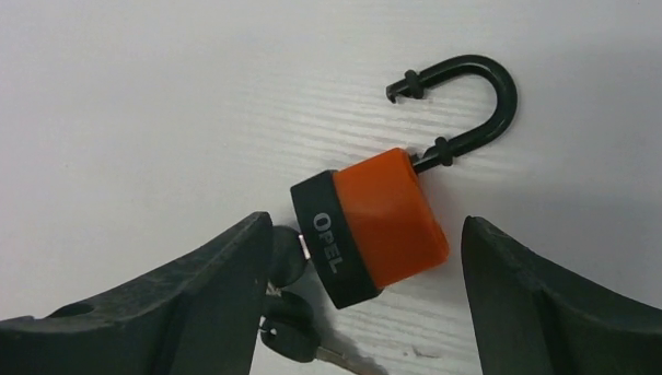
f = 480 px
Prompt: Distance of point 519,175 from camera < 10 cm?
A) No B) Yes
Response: A) No

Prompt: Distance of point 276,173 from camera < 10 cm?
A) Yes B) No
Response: B) No

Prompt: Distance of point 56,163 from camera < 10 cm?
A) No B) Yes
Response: A) No

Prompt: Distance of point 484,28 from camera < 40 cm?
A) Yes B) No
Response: A) Yes

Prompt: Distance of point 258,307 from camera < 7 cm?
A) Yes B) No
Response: B) No

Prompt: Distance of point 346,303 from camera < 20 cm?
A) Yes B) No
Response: A) Yes

